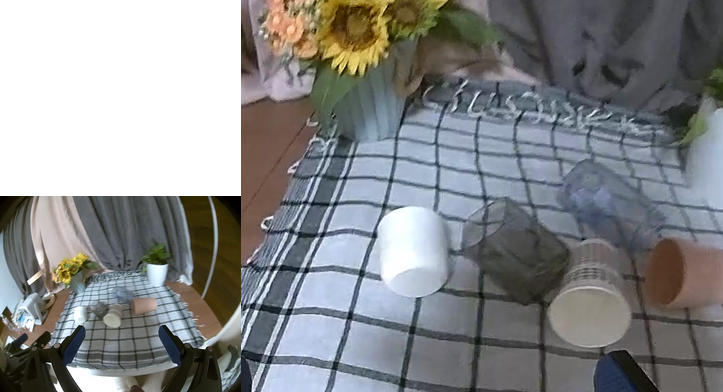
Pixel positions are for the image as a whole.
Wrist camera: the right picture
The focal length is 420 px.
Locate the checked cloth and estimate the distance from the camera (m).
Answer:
(428, 387), 0.314 m

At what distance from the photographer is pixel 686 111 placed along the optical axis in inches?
27.66

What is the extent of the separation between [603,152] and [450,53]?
29.4cm

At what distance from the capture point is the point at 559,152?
63.7 cm

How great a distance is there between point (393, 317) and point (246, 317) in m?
0.141

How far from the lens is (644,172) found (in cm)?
62.9

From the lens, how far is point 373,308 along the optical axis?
36.8 centimetres

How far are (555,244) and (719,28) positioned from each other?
1.681ft

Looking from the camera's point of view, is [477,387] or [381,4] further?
[381,4]

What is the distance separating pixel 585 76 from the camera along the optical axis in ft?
2.243

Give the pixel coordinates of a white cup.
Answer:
(414, 251)

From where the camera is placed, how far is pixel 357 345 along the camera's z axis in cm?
33.4

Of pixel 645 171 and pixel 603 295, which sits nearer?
pixel 603 295

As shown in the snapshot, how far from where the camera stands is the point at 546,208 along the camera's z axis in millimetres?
522

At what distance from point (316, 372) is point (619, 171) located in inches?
19.70

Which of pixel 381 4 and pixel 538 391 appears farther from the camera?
pixel 381 4

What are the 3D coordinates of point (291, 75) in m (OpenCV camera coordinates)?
(-0.339, -0.228, 0.688)

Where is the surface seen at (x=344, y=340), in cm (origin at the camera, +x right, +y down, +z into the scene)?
(-11.9, 12.6, 33.6)

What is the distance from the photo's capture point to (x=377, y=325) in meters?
0.354
